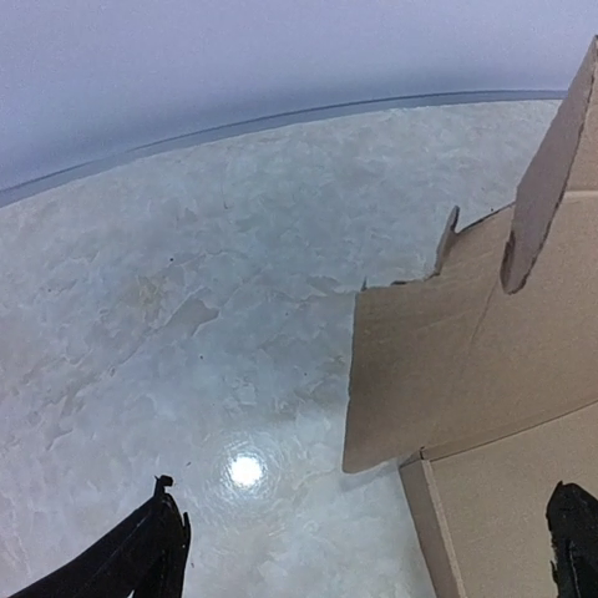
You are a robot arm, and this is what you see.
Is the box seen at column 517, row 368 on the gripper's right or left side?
right
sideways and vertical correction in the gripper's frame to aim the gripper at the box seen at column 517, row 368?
right: 83 millimetres, then down: 43 millimetres
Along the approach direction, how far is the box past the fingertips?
121 millimetres
